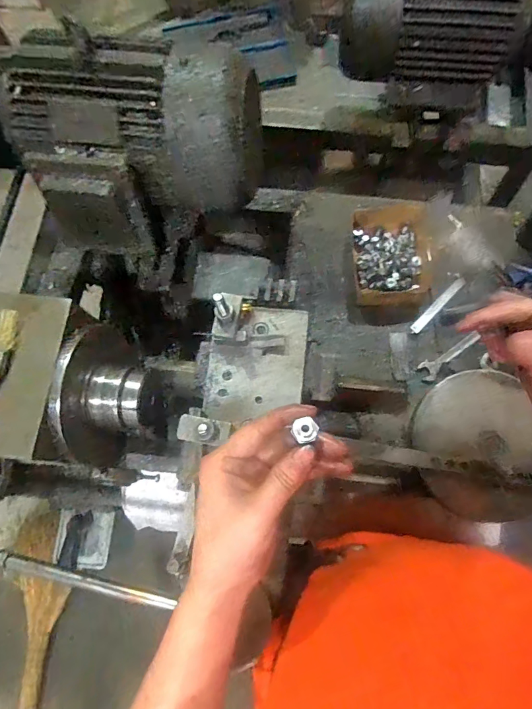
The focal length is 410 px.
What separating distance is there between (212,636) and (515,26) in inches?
33.41

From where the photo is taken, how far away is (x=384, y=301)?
684 mm

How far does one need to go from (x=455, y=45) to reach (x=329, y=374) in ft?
1.834

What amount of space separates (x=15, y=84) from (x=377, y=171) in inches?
36.42

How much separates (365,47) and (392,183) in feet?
1.841

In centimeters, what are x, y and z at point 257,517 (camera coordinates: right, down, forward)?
(-0.4, 10.1, 24.5)

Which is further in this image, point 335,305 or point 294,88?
point 294,88

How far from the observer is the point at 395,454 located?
1.588 ft

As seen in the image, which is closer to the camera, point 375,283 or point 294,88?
point 375,283

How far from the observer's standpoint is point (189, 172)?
0.550 m

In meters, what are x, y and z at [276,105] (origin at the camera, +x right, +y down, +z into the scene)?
(0.028, -0.509, 0.887)

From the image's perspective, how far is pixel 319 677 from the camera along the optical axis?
24.8cm

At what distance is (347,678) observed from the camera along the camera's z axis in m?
0.234

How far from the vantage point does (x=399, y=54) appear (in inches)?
25.73

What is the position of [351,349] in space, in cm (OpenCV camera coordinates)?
(15.0, -0.5, 68.8)

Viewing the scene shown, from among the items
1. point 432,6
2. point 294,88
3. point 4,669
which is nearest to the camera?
point 432,6

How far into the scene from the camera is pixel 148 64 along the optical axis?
1.696 feet

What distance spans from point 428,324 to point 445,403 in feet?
0.668

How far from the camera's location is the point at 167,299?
72.1cm

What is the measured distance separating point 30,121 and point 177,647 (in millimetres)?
592

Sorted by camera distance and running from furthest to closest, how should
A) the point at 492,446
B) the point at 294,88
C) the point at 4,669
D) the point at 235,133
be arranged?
1. the point at 4,669
2. the point at 294,88
3. the point at 235,133
4. the point at 492,446

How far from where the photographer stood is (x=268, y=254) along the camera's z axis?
41.74 inches
